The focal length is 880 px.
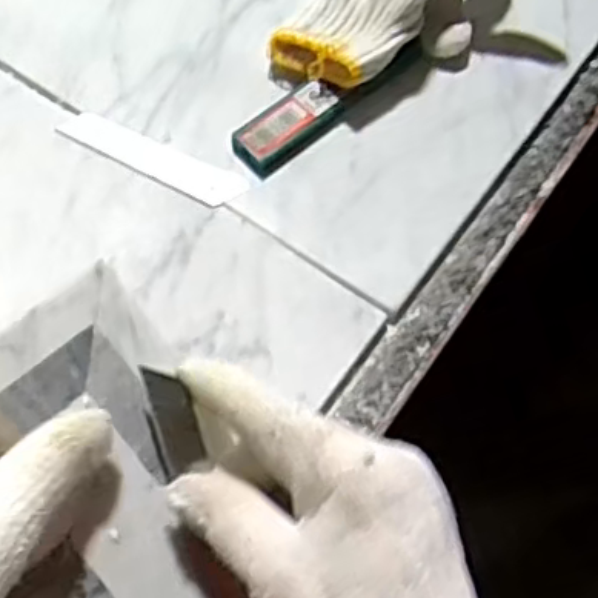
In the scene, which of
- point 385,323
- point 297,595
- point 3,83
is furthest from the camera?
point 3,83

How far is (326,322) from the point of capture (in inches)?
16.56

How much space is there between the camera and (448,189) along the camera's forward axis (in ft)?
1.496

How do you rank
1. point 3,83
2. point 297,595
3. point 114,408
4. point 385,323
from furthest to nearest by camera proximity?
point 3,83 > point 385,323 > point 114,408 > point 297,595

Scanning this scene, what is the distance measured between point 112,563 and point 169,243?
0.161 meters

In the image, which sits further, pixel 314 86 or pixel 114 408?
pixel 314 86

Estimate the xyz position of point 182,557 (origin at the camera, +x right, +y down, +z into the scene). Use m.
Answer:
(-0.047, 0.104, 0.350)

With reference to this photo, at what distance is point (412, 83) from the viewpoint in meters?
0.480

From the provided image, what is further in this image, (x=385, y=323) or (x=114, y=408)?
(x=385, y=323)

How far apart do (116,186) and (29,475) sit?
0.187 meters

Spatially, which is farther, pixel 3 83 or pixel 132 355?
pixel 3 83

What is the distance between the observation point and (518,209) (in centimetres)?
46.8

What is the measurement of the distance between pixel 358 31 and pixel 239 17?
0.252ft

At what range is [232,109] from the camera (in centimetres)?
46.5

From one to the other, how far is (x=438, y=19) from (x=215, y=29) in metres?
0.121

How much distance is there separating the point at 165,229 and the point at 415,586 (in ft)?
0.723

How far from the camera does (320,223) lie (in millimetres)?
445

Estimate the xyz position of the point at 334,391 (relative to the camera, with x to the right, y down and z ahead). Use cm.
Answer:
(1.6, 4.2, 40.4)

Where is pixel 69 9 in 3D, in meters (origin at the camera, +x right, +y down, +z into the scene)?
(-0.131, -0.166, 0.497)

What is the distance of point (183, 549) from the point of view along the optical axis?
13.80 inches

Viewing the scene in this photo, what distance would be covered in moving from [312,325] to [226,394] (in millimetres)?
103

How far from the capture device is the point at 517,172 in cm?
47.3

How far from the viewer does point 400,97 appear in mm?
477
